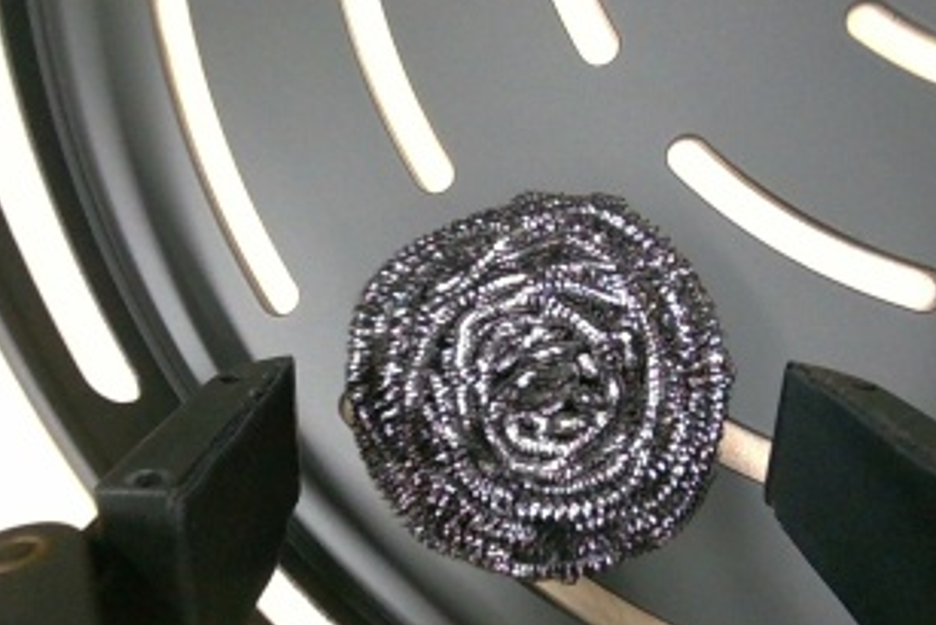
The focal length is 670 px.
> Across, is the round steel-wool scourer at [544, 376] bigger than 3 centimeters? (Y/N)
Y
